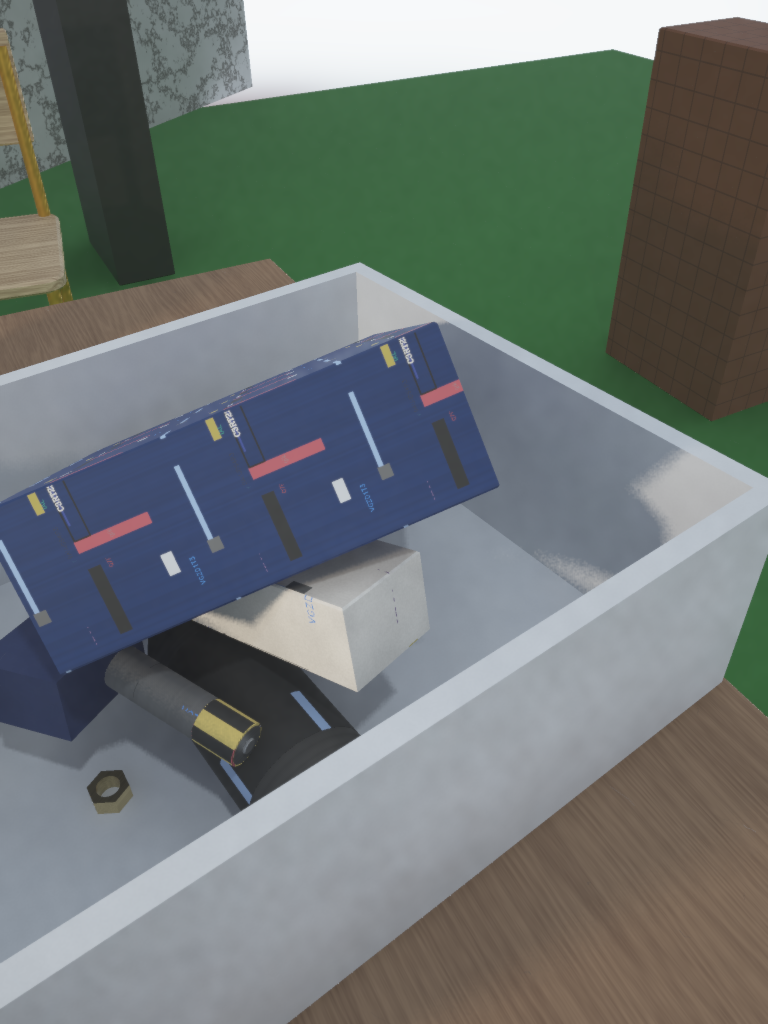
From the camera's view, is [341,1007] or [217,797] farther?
[217,797]

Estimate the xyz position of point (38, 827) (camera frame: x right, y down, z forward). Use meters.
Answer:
(-0.148, 0.135, 0.364)

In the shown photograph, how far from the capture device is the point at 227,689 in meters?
0.353

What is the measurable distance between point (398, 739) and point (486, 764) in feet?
0.187

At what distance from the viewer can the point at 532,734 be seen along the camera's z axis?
1.021 feet

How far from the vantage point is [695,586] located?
33.7 cm

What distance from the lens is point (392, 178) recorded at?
11.879 ft

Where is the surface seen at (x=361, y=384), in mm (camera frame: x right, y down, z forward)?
(-8, -44, 293)

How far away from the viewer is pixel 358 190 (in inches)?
138.16

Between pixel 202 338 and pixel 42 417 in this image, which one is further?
pixel 202 338

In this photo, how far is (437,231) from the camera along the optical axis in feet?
10.316

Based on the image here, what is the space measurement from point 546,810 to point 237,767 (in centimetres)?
13.2

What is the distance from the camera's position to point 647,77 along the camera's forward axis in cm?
495.4

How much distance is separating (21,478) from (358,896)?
11.43 inches

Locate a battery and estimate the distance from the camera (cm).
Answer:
(183, 705), 32.6 cm

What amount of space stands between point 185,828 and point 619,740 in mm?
191

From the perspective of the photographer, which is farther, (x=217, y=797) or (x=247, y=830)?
(x=217, y=797)

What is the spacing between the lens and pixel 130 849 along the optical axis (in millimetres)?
356
